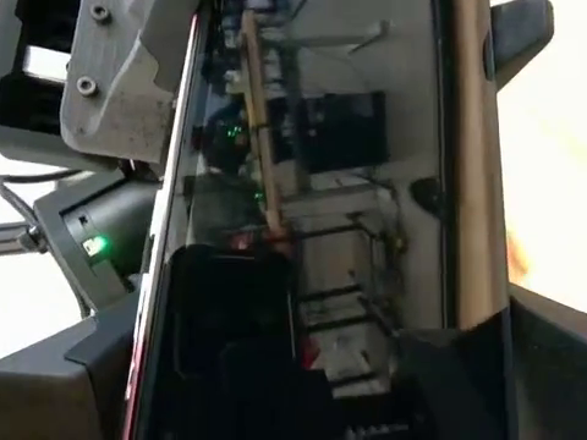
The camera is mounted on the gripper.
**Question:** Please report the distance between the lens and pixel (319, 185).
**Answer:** ~8.1 cm

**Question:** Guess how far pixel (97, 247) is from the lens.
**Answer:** ~20.1 cm

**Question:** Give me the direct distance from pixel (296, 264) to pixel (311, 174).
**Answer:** ~1.9 cm

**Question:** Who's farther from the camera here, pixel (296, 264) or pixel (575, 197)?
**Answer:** Pixel (575, 197)

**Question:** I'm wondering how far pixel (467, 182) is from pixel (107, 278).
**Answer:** ~18.1 cm

